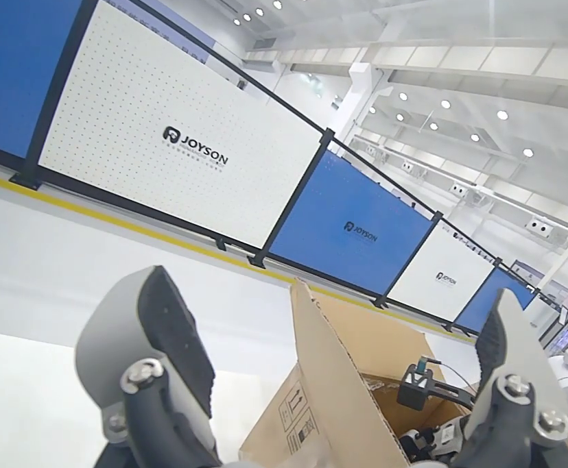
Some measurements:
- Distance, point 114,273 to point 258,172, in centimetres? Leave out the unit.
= 117.9
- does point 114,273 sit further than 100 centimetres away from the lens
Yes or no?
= yes
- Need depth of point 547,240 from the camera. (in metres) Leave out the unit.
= 6.985
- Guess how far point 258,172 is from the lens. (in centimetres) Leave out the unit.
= 246.6
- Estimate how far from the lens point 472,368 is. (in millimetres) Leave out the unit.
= 3256
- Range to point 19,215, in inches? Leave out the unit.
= 69.4
